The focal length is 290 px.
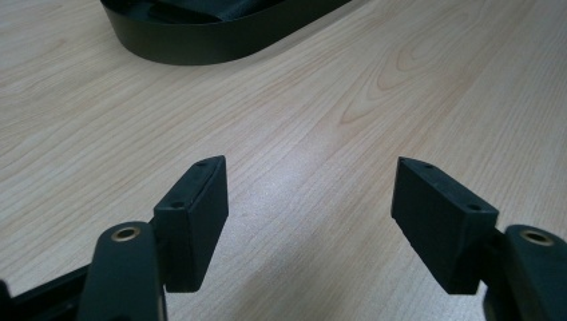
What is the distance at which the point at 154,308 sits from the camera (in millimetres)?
47

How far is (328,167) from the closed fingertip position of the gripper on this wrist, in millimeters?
50

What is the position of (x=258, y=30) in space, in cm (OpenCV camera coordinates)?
(-1.9, -9.8, 21.6)

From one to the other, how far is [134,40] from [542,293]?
250mm

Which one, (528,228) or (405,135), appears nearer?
(528,228)

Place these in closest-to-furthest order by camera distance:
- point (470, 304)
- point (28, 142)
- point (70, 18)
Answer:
point (470, 304)
point (28, 142)
point (70, 18)

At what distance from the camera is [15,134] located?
0.171 meters

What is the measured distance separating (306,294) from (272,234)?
30mm

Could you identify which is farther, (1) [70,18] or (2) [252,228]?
(1) [70,18]

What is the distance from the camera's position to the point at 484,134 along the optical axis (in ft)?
0.586

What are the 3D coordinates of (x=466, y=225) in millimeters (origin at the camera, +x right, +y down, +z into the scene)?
(42, 15, 66)

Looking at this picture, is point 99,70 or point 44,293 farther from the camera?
point 99,70

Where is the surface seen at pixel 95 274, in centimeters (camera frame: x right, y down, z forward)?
(-3.5, 2.1, 5.4)

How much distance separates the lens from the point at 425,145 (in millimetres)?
172

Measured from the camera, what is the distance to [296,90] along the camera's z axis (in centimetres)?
20.1

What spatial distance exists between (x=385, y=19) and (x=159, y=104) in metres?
0.213

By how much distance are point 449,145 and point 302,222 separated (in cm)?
10.3

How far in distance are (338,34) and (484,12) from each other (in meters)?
0.153

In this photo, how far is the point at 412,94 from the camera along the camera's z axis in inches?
7.90

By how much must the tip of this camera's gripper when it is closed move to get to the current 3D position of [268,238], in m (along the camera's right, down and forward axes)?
(-0.017, 0.029, 0.021)

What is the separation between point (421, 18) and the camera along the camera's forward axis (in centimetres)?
26.9

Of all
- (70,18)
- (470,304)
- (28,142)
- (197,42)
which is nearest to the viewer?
(470,304)

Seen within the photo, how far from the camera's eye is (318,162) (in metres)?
0.163

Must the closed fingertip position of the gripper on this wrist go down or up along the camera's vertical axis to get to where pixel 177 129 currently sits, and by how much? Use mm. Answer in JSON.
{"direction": "up", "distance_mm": 27}

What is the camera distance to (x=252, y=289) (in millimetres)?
121

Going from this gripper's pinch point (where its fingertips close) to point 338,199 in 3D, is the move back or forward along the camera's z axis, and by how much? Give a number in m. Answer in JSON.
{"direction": "forward", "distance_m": 0.035}

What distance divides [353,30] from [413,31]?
5.3 centimetres
